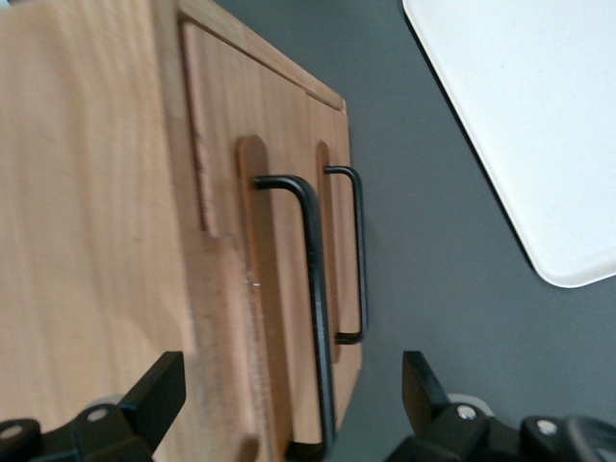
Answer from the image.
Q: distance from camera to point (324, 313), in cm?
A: 20.0cm
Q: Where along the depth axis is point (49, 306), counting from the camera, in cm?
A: 19.2cm
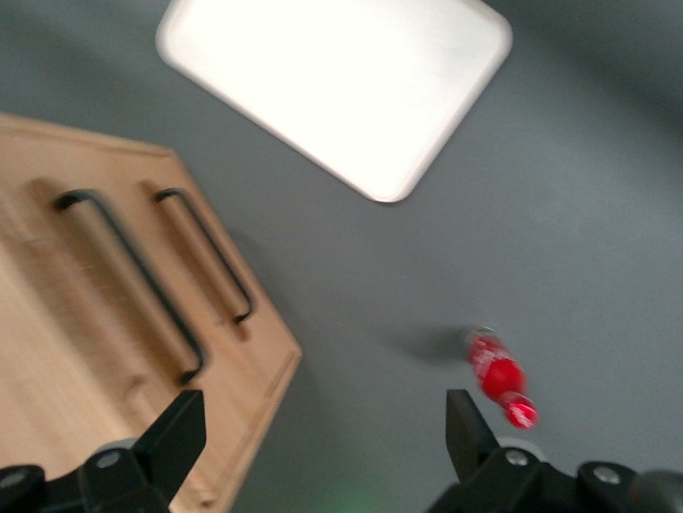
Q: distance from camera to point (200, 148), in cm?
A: 56.3cm
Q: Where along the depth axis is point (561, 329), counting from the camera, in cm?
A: 57.0cm
